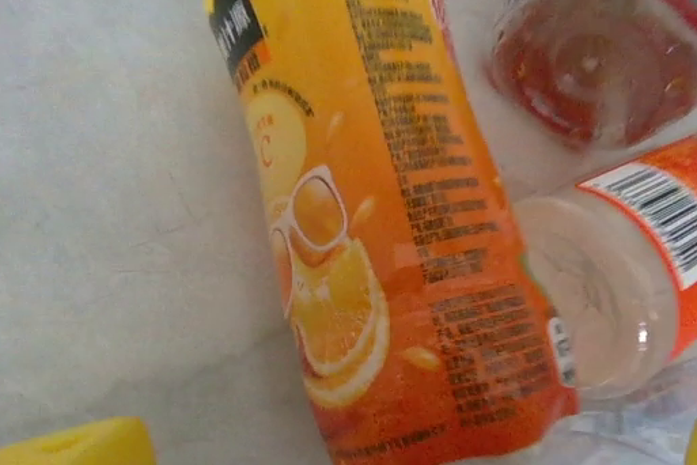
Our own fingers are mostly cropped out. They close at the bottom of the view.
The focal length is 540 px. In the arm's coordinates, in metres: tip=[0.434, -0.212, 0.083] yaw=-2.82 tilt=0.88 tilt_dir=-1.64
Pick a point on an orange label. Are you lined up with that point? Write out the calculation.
Orange label: at (681, 244)
Spot straight below the gripper: (410, 445)
Gap right in the image ≈ 0.069 m
Gap up in the image ≈ 0.046 m
Image right, in the arm's axes = (cos(yaw), sin(yaw)) = (cos(-2.82), sin(-2.82)) = (-0.949, -0.316)
Image up, in the arm's axes = (-sin(yaw), cos(yaw)) = (0.316, -0.949)
Move = gap right * image right + gap up * image up = 0.069 * (-0.949, -0.316) + 0.046 * (0.316, -0.949) = (-0.051, -0.065) m
Target = tip + move = (0.434, -0.212) + (-0.051, -0.065) = (0.383, -0.277) m
Length of the move = sqrt((-0.051)^2 + (-0.065)^2) = 0.083 m
Lined up (within 0.02 m)? 0.083 >= 0.02, so no
